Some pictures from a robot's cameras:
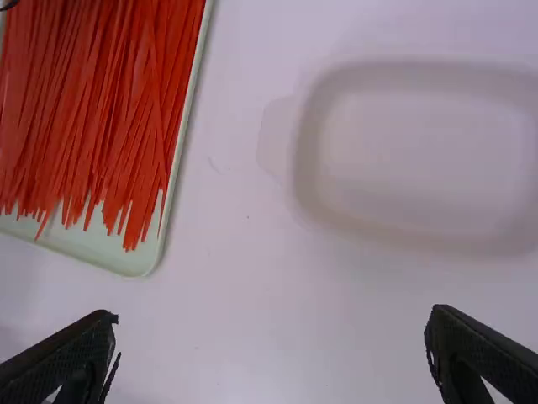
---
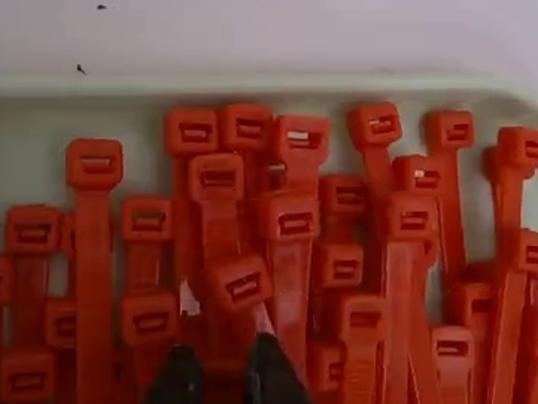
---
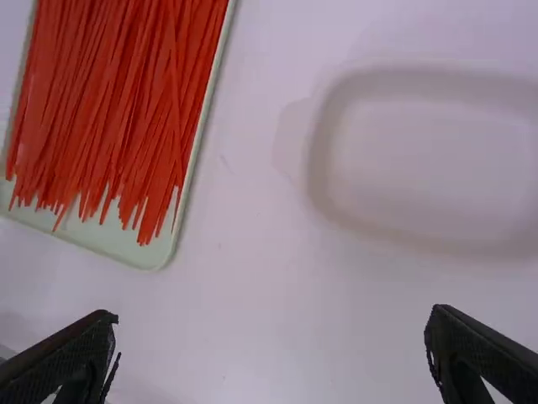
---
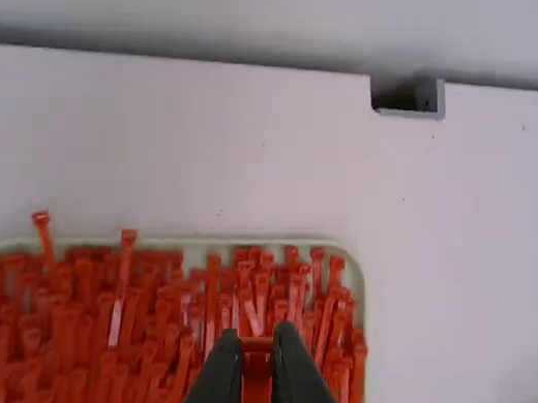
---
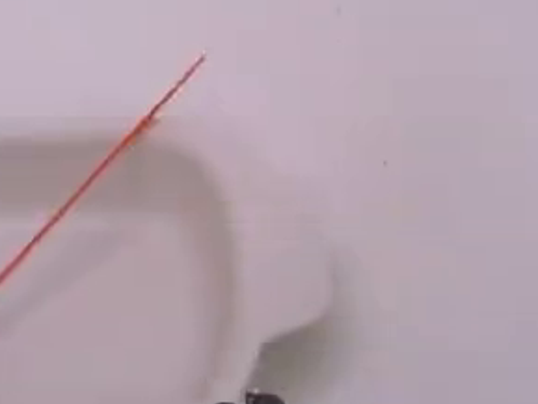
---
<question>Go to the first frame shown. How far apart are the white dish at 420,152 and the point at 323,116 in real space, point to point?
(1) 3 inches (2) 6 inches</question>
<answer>1</answer>
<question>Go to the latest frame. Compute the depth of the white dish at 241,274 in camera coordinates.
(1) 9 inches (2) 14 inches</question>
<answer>1</answer>
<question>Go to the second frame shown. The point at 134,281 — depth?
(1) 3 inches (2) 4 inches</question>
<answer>2</answer>
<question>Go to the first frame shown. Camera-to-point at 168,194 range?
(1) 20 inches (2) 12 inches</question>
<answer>2</answer>
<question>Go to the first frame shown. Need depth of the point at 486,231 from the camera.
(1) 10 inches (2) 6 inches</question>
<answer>1</answer>
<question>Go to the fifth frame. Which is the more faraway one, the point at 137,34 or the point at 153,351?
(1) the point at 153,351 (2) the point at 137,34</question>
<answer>2</answer>
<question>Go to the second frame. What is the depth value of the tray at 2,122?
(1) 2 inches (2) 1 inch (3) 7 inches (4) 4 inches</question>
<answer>4</answer>
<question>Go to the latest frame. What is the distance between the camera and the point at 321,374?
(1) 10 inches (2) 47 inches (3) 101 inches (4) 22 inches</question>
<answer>1</answer>
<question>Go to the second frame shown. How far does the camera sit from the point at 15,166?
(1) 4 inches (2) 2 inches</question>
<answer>1</answer>
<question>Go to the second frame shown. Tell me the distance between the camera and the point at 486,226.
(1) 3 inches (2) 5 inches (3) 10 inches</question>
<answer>2</answer>
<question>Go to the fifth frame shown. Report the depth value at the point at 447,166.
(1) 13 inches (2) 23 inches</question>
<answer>1</answer>
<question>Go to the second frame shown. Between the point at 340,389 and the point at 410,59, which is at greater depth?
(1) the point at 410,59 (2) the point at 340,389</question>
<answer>1</answer>
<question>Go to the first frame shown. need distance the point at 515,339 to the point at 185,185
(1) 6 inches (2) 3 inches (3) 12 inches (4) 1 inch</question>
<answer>3</answer>
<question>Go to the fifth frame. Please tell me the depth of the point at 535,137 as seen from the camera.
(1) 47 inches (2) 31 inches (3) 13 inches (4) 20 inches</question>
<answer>3</answer>
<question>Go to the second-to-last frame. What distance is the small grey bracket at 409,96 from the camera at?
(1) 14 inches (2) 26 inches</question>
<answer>1</answer>
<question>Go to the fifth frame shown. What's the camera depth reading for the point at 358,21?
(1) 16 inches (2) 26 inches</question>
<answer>1</answer>
